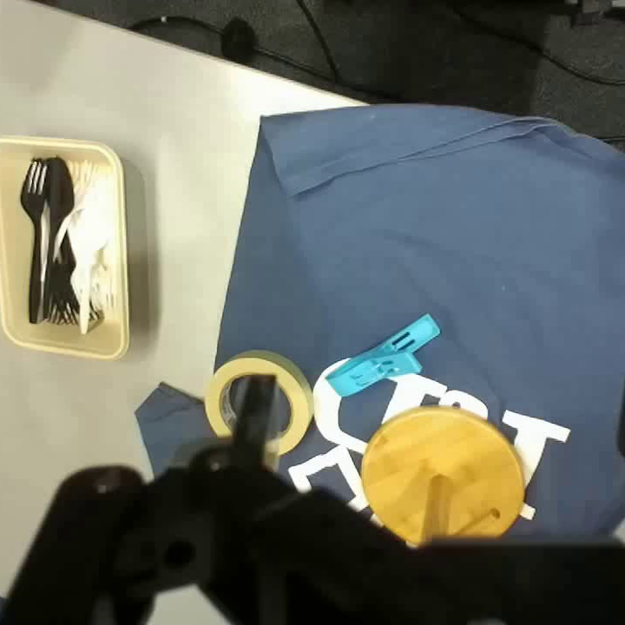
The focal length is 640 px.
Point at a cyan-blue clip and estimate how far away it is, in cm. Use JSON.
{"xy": [380, 358], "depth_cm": 61.8}
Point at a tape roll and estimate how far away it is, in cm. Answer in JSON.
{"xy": [259, 404], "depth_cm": 13.8}
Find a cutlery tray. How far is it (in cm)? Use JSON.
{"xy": [57, 338], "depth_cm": 70.3}
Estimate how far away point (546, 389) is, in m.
0.602
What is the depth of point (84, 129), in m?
0.645
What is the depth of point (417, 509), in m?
0.660
